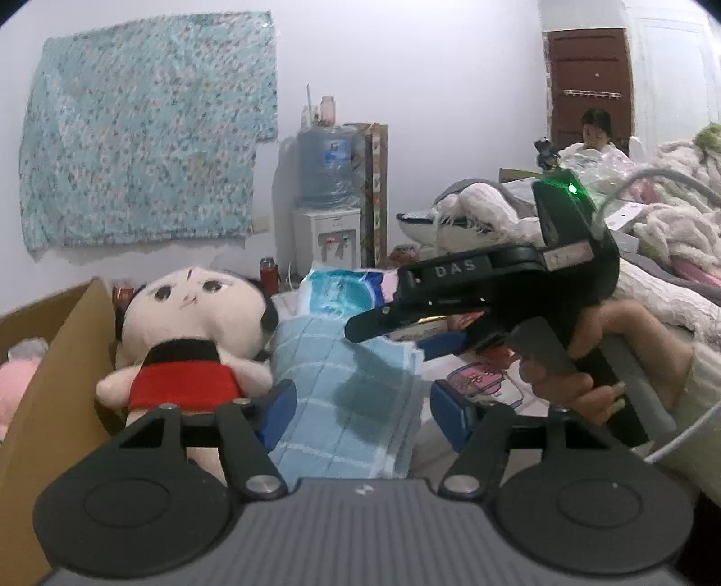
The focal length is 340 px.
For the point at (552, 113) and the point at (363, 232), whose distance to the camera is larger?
point at (552, 113)
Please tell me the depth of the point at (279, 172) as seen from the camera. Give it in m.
1.45
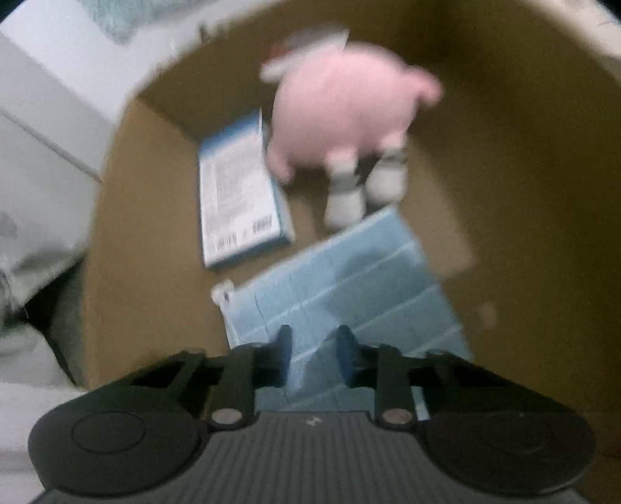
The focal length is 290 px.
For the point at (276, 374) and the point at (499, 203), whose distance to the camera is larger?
point at (499, 203)
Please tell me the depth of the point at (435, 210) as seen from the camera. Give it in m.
0.17
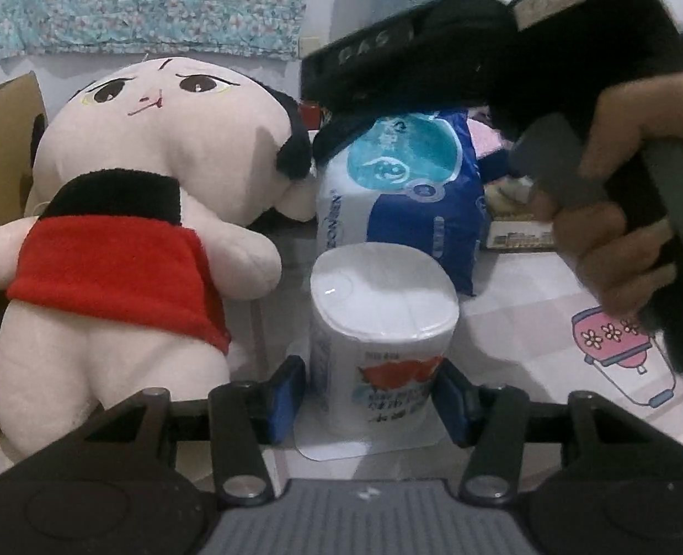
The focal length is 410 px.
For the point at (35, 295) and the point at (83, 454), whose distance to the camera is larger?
point at (35, 295)
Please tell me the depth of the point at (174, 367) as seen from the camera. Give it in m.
0.13
